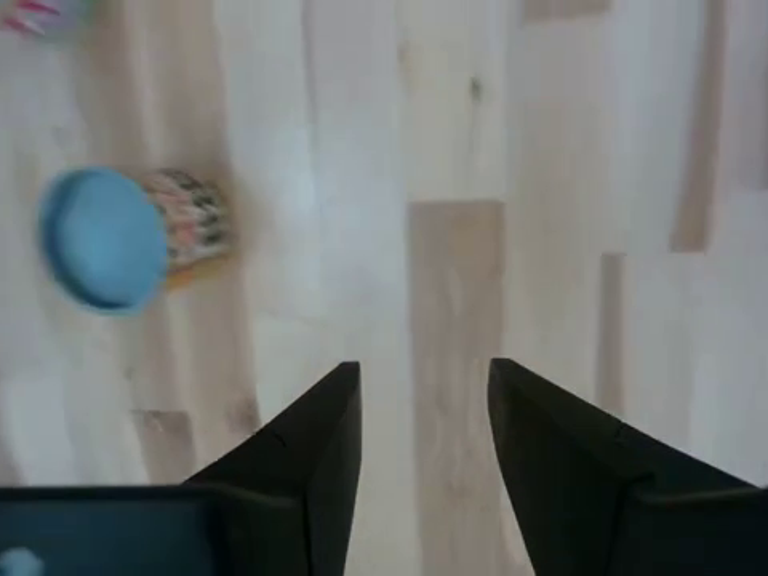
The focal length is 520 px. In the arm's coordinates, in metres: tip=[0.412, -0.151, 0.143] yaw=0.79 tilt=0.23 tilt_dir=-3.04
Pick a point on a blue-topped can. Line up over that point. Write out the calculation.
Blue-topped can: pixel (116, 237)
Going straight down, the gripper lands at: (453, 272)
Gap right in the picture ≈ -0.146 m
Gap up in the picture ≈ 0.020 m
Picture right, in the arm's axes = (cos(yaw), sin(yaw)) = (cos(0.79), sin(0.79)) = (0.704, 0.710)
Picture up, in the arm's axes = (-sin(yaw), cos(yaw)) = (-0.710, 0.704)
Move = gap right · picture right + gap up · picture up = -0.146 · (0.704, 0.710) + 0.020 · (-0.710, 0.704) = (-0.117, -0.090) m
New position = tip + move = (0.412, -0.151) + (-0.117, -0.090) = (0.295, -0.241) m
Length of the move = √((-0.117)² + (-0.090)²) = 0.148 m
Lined up before the move (within 0.02 m)? 0.148 ≥ 0.02, so no
